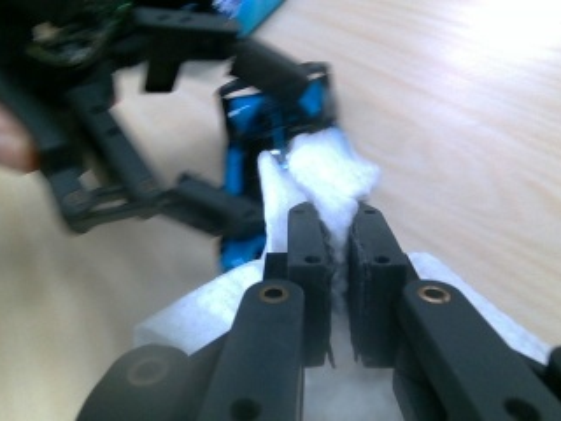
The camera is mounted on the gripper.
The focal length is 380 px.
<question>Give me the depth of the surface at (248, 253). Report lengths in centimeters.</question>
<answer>15.3</answer>
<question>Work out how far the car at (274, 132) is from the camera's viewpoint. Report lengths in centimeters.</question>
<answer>19.9</answer>
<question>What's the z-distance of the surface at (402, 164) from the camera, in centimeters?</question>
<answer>20.3</answer>
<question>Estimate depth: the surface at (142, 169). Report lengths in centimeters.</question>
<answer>13.5</answer>
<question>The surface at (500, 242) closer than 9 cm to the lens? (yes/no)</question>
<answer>no</answer>
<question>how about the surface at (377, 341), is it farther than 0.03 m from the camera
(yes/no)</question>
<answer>yes</answer>
